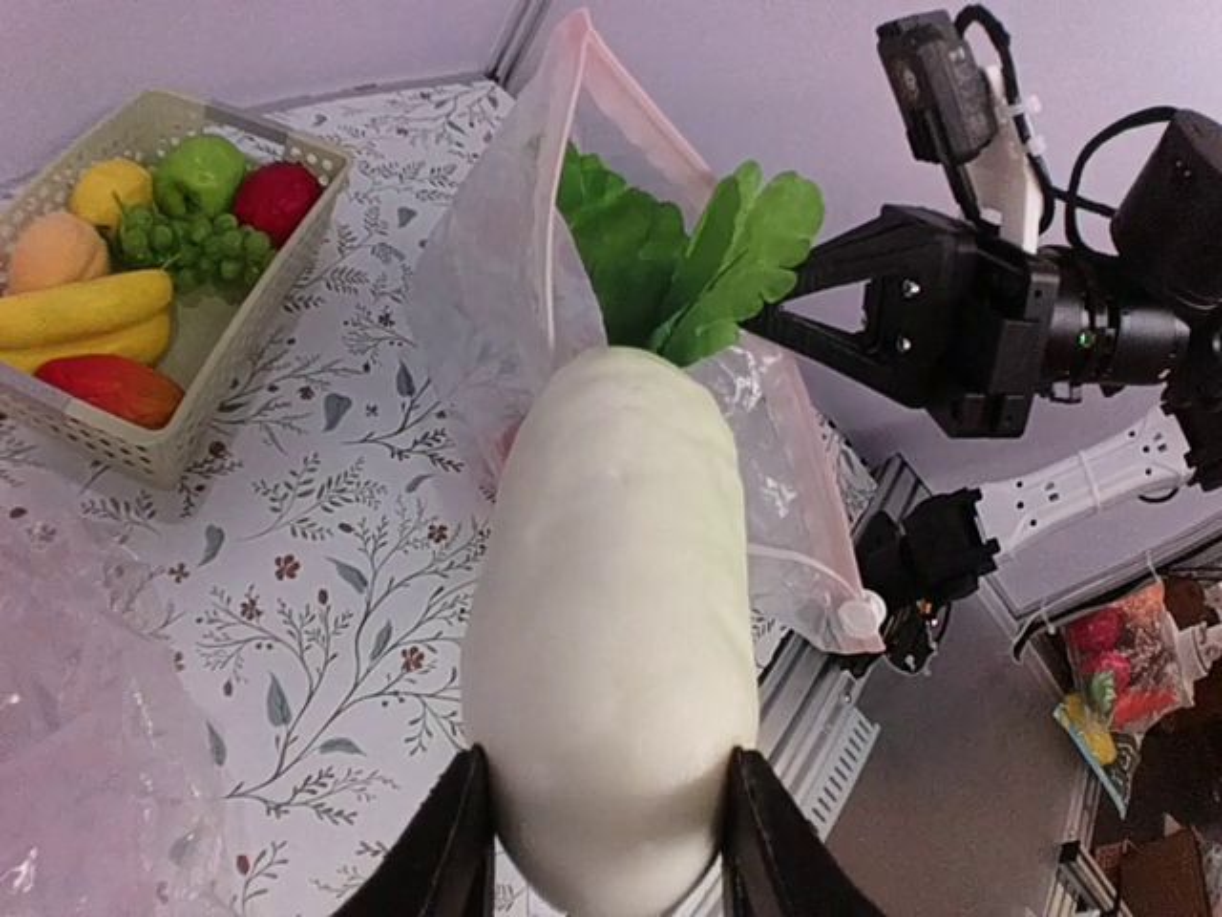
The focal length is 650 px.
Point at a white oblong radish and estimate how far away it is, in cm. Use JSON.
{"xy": [608, 650], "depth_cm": 9.2}
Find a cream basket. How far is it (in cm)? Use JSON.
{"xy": [182, 411], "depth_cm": 29.5}
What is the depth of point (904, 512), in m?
0.686
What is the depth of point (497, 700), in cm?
9.3
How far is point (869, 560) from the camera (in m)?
0.566
